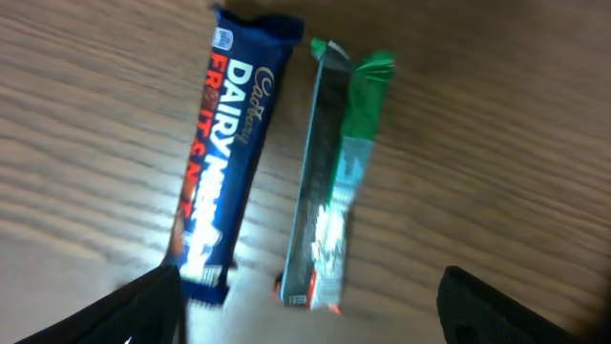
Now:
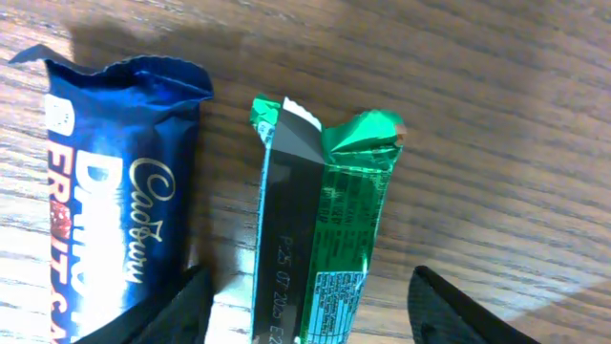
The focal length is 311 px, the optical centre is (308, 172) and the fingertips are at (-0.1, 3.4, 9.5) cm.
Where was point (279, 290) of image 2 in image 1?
[321, 148]
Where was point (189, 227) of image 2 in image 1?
[272, 114]
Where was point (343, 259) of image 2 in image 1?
[359, 131]
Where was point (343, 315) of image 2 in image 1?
[356, 168]
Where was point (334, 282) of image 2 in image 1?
[353, 145]
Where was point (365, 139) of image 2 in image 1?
[373, 65]
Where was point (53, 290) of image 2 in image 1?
[197, 141]
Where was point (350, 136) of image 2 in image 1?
[365, 63]
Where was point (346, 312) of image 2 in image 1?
[358, 166]
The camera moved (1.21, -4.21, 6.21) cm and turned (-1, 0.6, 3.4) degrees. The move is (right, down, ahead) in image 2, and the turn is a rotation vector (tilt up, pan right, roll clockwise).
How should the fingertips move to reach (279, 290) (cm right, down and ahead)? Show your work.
In image 1: (321, 148)
Lens distortion: small
Corrected for the turn = (321, 148) rotated by (1, -0.6, -3.4) degrees = (316, 142)
Disparity in y = 142 - 290 = -148 px
Pixels from centre = 142 - 172 = -30 px
Depth = (focal length * move down - pixels from centre * move ahead) / disparity = (311 * (-4.21) - (-30) * 6.21) / (-148) = (-1309.31 - (-186.3)) / (-148) = -1123.01 / (-148) = 7.6 cm
Right of the camera = (x - centre x) * depth / focal length = (279 - 308) * 7.6 / 311 = -0.7 cm
Down from the camera = (y - centre y) * depth / focal length = (290 - 172) * 7.6 / 311 = 2.9 cm
Offset = (right, down, depth) - fingertips = (-0.7, 2.9, 7.6) - (-0.1, 3.4, 9.5) = (-0.6, -0.5, -1.9) cm
Between the fingers? maybe
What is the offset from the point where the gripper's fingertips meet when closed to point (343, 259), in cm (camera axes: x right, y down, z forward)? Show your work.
In image 1: (359, 131)
Lens distortion: small
Corrected for the turn = (359, 131) rotated by (1, -0.6, -3.4) degrees = (353, 123)
Disparity in y = 123 - 259 = -136 px
Pixels from centre = 123 - 172 = -49 px
Depth = (focal length * move down - pixels from centre * move ahead) / disparity = (311 * (-4.21) - (-49) * 6.21) / (-136) = (-1309.31 - (-304.29)) / (-136) = -1005.02 / (-136) = 7.4 cm
Right of the camera = (x - centre x) * depth / focal length = (343 - 308) * 7.4 / 311 = 0.8 cm
Down from the camera = (y - centre y) * depth / focal length = (259 - 172) * 7.4 / 311 = 2.1 cm
Offset = (right, down, depth) - fingertips = (0.8, 2.1, 7.4) - (-0.1, 3.4, 9.5) = (0.9, -1.3, -2.1) cm
Between the fingers? no
